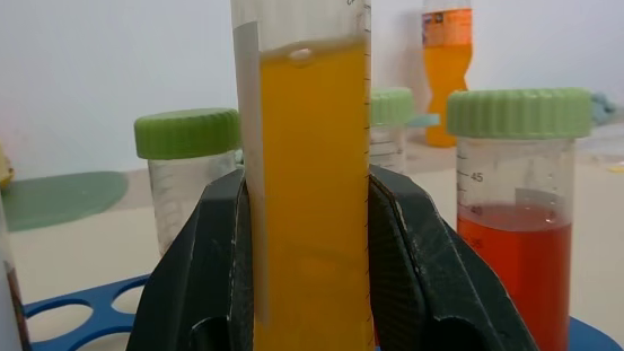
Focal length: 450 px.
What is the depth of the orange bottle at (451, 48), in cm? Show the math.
Actual size ≈ 5.6 cm
Edges: (424, 49), (470, 48)
Size in pixels = √((470 − 424)² + (49 − 48)²) = 46 px
Distance from the camera = focal length × actual size / size in pixels = 450 × 5.6 / 46 = 54.8 cm
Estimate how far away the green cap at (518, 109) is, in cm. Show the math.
Actual size ≈ 1.2 cm
Edges: (518, 90), (519, 138)
Size in pixels = √((519 − 518)² + (138 − 90)²) = 48 px
Distance from the camera = focal length × actual size / size in pixels = 450 × 1.2 / 48 = 11.2 cm
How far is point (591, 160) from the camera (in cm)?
45.5
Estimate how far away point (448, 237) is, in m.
0.068
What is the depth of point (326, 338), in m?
0.086
